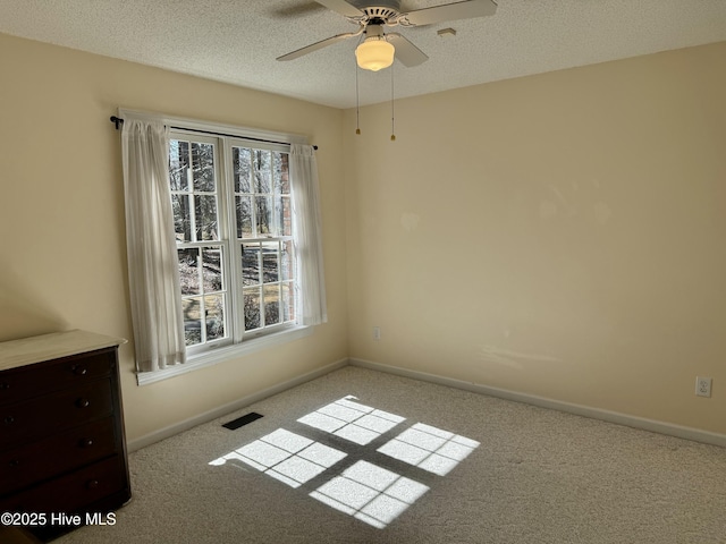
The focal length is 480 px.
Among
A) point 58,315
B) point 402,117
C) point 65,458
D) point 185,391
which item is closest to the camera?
point 65,458

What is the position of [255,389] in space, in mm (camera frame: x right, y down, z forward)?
(-885, 969, 3986)

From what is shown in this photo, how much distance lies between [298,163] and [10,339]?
2418 millimetres

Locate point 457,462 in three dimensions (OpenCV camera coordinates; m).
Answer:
(0.58, 1.17, 2.95)

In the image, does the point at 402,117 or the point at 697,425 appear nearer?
the point at 697,425

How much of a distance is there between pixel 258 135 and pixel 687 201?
3.07 metres

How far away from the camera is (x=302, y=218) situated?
419 centimetres

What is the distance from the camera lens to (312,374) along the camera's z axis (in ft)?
14.7

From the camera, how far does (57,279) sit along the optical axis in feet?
9.14

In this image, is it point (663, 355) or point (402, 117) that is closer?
point (663, 355)

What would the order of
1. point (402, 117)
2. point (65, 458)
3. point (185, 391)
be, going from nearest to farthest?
point (65, 458) → point (185, 391) → point (402, 117)

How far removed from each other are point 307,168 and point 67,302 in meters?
2.16

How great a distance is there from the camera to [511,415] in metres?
3.62

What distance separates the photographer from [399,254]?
444 centimetres

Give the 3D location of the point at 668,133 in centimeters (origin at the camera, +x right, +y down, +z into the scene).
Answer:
(195, -89, 309)

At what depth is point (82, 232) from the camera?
2883 mm

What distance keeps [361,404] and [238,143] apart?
228 centimetres

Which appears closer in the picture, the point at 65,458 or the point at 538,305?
the point at 65,458

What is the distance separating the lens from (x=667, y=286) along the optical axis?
3.17m

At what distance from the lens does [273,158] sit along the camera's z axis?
4.09m

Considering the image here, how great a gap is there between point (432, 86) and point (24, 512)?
3.70m

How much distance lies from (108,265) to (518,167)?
9.71 ft

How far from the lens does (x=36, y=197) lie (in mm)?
2697
